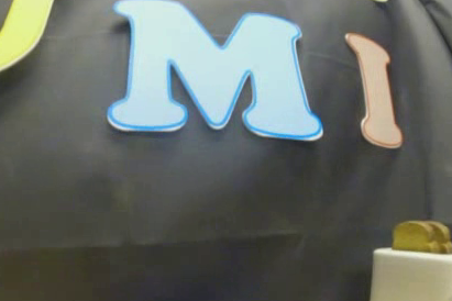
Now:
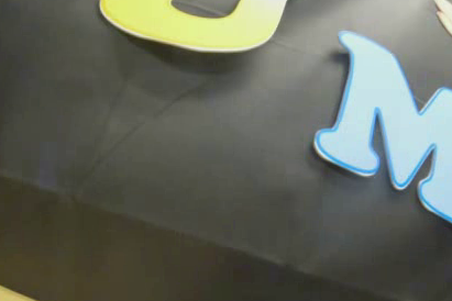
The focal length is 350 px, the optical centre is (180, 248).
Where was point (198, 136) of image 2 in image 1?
[0, 157]
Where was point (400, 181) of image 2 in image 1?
[218, 120]
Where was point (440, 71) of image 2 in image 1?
[242, 1]
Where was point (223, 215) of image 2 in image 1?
[49, 220]
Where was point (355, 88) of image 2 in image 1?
[140, 50]
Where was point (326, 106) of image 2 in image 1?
[116, 79]
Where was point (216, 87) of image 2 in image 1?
[6, 105]
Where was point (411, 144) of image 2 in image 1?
[220, 79]
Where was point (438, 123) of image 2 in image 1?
[248, 49]
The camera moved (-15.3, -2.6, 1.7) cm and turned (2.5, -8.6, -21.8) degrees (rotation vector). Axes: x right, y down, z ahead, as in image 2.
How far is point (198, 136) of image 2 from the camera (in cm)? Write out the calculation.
Same point in image 1: (0, 157)
Lens distortion: too large to triangulate
Estimated depth ≈ 48.8 cm
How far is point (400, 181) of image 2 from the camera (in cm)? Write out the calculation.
Same point in image 1: (218, 120)
Lens distortion: too large to triangulate
Estimated depth ≈ 50.2 cm
